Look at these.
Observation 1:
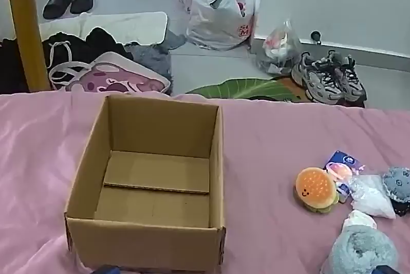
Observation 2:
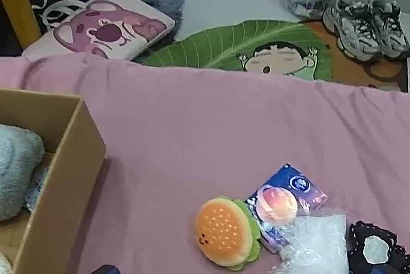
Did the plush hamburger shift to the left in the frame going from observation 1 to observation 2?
yes
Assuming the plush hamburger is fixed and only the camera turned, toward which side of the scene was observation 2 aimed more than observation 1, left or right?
right
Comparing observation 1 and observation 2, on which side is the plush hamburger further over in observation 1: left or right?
right
